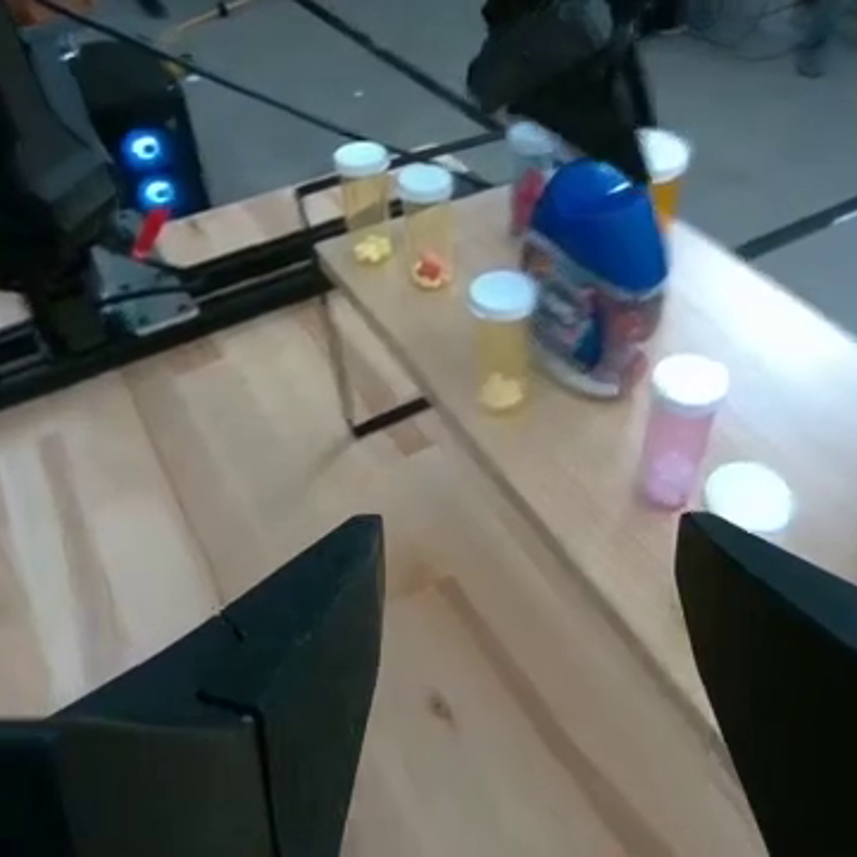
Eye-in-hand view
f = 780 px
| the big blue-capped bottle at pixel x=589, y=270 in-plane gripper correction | Right: 0.033 m; up: 0.005 m. |
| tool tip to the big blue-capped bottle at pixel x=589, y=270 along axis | 0.212 m. |
